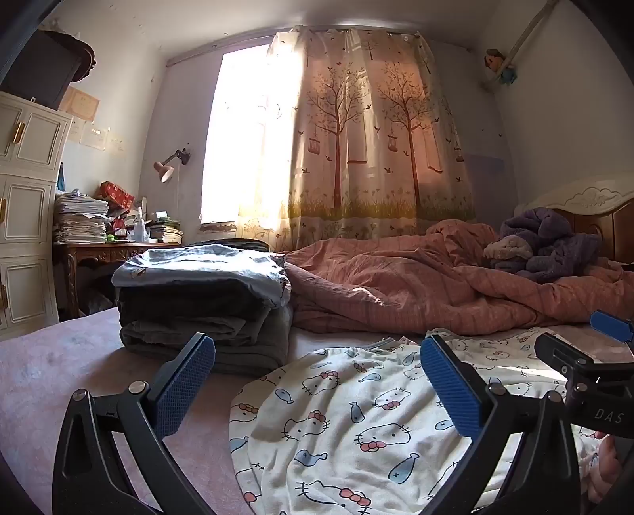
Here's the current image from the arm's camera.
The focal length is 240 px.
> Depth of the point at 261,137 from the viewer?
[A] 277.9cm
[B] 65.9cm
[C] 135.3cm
[C]
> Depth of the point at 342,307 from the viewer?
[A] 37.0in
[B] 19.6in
[B]
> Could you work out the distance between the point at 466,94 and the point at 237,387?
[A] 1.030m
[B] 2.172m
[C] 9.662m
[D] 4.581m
[B]
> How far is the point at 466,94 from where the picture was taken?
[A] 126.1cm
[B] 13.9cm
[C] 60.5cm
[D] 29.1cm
[A]
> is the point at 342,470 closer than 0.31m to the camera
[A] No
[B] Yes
[B]
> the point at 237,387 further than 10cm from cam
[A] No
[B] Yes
[B]
